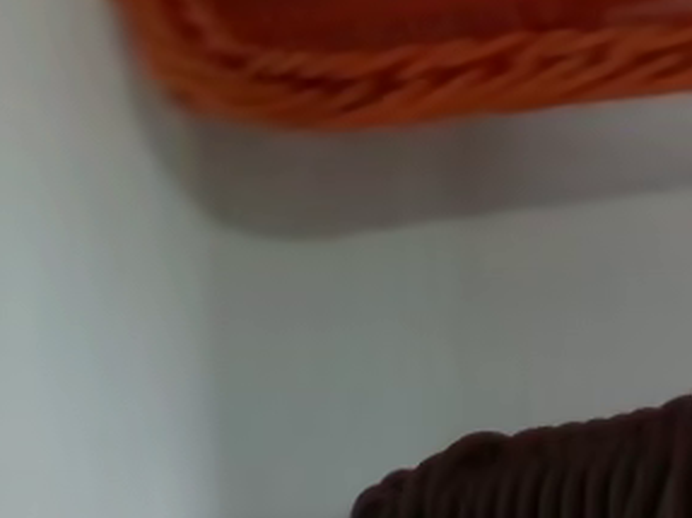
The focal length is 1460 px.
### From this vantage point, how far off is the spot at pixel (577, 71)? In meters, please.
0.345 m.

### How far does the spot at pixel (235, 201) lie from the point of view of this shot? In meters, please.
0.377 m.

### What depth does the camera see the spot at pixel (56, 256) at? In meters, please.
0.356 m.

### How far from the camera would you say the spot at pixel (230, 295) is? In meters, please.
0.374 m.

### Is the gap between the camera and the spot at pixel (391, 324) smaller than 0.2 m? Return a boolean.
False

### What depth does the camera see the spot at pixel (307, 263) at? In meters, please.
0.384 m.

